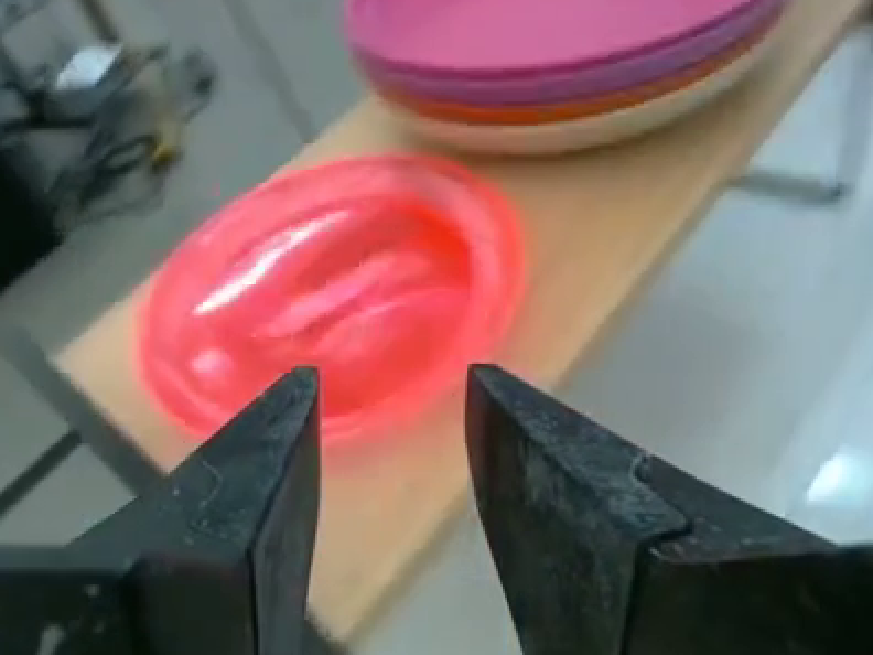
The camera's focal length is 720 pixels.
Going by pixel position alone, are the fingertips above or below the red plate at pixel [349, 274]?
In the picture, the fingertips are below the red plate at pixel [349, 274].
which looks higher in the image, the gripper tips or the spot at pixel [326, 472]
The gripper tips are higher in the image.
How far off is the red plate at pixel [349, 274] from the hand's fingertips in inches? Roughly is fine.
The gap is 8 in.
